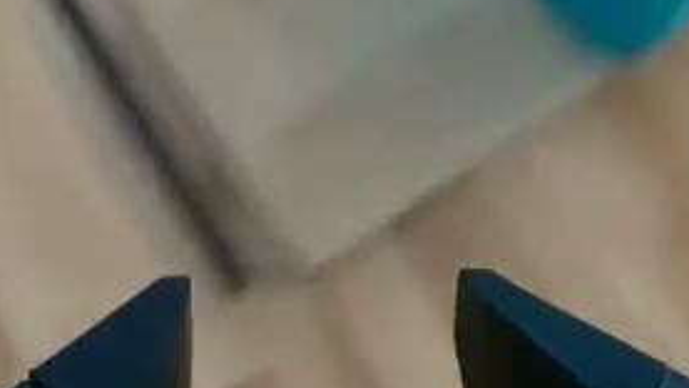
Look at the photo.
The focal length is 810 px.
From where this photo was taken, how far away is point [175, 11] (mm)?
About 424 mm.
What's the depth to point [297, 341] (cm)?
About 44.6 cm.
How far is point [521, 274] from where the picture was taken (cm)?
About 44.1 cm.
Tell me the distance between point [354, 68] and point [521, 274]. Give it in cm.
About 14.1 cm.
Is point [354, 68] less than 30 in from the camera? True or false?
True.
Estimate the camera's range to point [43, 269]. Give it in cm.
About 46.1 cm.
